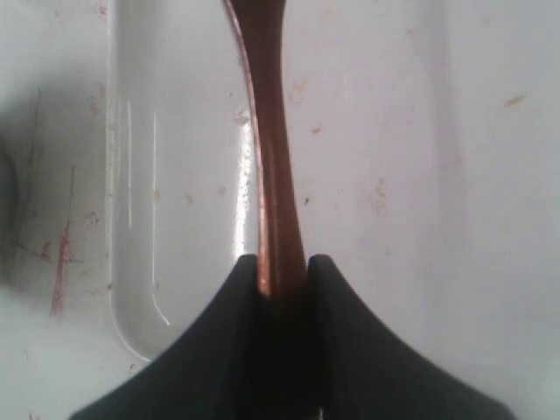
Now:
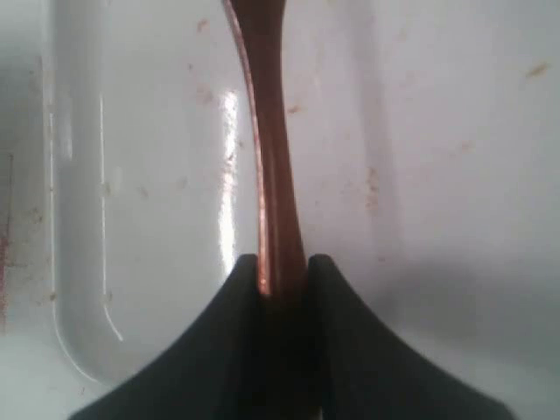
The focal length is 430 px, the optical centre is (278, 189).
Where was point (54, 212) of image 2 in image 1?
[112, 214]
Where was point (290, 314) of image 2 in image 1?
moved
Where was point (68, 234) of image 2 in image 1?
[123, 234]
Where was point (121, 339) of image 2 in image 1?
[168, 324]
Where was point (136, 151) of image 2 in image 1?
[183, 164]
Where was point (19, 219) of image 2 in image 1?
[80, 220]
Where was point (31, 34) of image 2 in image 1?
[94, 65]
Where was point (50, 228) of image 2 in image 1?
[107, 228]
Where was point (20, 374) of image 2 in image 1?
[76, 355]
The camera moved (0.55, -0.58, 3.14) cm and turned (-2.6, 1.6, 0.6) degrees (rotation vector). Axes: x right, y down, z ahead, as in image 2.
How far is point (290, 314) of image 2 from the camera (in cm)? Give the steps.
Match in image 1: it moved, so can't triangulate
Depth: about 9.8 cm
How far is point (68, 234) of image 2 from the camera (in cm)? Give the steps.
Match in image 1: (123, 234)
Lens distortion: small
Corrected for the turn = (123, 234) rotated by (2.6, -1.6, -0.6) degrees = (110, 216)
Shift in x = 110 - 68 = 42 px
Pixels from centre = 110 - 278 = -168 px
Depth = (focal length * move right - pixels from centre * move ahead) / shift = (430 * 0.55 - (-168) * 3.14) / 42 = (236.5 - (-527.52)) / 42 = 764.02 / 42 = 18.2 cm
